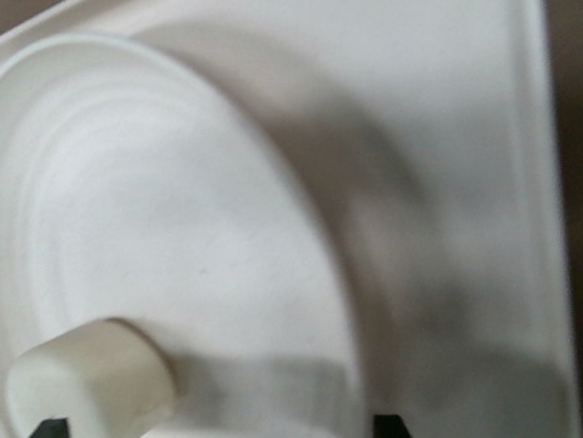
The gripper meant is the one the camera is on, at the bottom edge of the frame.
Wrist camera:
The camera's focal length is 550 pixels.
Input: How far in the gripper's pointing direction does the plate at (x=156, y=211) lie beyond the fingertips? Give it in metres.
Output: 0.039 metres
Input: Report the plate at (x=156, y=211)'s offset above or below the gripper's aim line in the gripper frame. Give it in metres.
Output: 0.062 metres up
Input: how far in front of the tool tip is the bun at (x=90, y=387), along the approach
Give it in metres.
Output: 0.016 metres
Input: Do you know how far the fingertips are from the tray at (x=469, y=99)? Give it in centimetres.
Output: 11.4 centimetres
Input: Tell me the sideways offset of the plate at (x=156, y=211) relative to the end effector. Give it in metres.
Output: 0.025 metres left
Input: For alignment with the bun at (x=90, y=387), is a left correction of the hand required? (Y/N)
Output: Y
